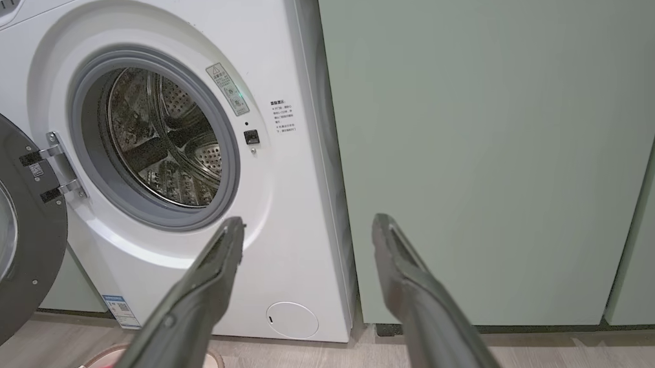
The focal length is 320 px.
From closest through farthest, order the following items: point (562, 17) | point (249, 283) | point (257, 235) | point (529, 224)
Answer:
point (562, 17), point (529, 224), point (257, 235), point (249, 283)

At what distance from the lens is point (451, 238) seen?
0.518 meters

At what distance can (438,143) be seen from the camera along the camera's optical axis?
45.0 cm

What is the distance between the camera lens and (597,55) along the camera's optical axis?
0.382 metres

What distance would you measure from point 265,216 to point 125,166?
0.362m

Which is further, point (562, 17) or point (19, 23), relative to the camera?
point (19, 23)

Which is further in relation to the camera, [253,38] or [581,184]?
[581,184]

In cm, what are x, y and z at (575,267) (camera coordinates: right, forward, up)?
(38.9, 51.7, -13.2)

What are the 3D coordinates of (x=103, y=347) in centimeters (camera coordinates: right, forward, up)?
(-57.8, 77.2, -42.5)

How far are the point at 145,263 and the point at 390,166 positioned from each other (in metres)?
0.542

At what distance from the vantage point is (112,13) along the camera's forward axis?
16.94 inches

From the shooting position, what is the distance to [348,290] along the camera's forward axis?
2.073 feet

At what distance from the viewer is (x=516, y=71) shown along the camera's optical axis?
39.9 centimetres

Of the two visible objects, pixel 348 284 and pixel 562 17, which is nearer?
pixel 562 17

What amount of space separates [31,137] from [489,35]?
77.1 cm

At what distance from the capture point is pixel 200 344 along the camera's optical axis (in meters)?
0.067

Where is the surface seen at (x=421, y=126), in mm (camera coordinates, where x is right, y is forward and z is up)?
(129, 442, 79)

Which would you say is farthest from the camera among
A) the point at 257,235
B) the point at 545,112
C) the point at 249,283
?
the point at 249,283

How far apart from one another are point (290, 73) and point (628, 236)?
1.830 ft

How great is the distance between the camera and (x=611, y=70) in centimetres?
38.9

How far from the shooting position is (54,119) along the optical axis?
1.759 feet

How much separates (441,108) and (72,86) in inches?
23.63

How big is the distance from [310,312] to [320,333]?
0.201 feet
